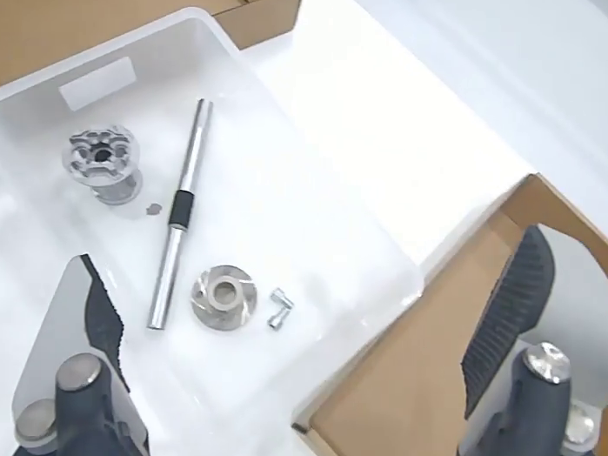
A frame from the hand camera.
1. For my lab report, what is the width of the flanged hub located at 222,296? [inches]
2.1 inches.
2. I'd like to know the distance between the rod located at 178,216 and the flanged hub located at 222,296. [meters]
0.077 meters.
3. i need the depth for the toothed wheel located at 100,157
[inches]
13.0 inches.
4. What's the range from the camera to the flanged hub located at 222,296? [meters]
0.349 meters.
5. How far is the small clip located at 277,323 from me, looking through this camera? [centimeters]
35.4 centimeters.
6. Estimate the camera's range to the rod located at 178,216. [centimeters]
35.3 centimeters.
